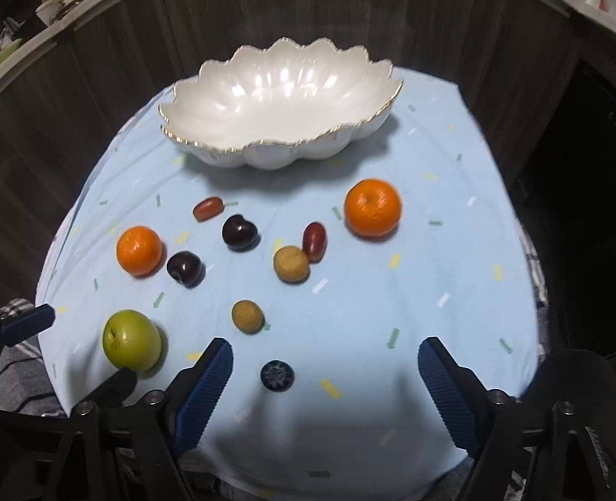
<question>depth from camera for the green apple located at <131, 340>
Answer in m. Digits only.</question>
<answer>0.155</answer>
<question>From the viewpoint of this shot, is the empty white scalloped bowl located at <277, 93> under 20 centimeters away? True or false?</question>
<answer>False.</answer>
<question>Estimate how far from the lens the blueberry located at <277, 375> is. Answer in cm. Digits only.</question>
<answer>16.5</answer>
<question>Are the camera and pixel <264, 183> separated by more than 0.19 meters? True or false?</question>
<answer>True.</answer>
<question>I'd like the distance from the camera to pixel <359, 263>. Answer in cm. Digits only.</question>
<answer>21.5</answer>
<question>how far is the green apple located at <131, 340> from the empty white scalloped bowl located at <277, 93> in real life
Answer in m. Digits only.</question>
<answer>0.363</answer>
